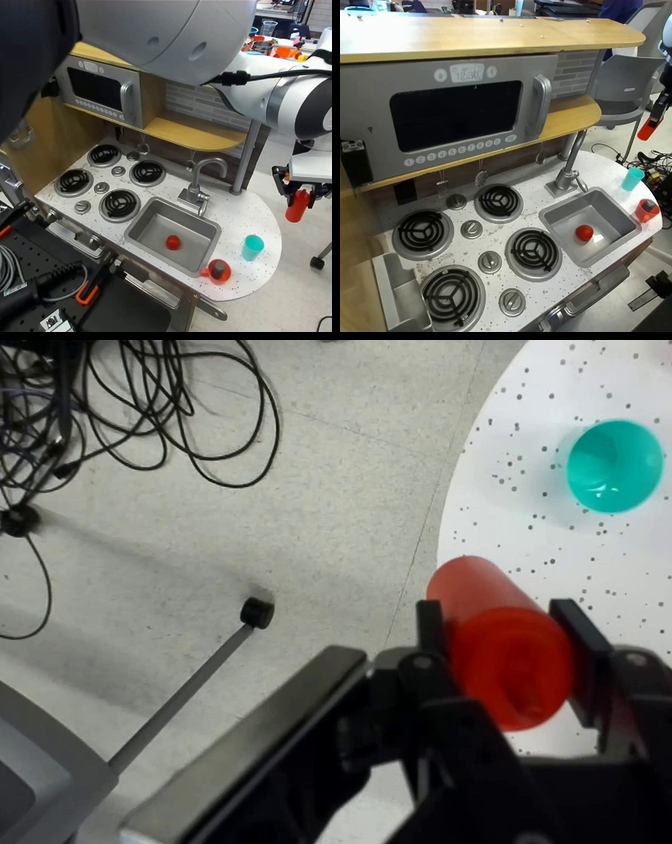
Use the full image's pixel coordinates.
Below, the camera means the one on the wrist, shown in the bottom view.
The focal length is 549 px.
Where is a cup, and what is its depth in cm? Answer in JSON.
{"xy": [614, 466], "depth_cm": 29.3}
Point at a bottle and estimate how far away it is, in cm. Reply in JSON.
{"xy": [512, 669], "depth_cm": 14.4}
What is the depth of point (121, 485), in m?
1.002
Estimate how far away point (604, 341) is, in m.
0.323
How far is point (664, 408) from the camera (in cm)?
33.0
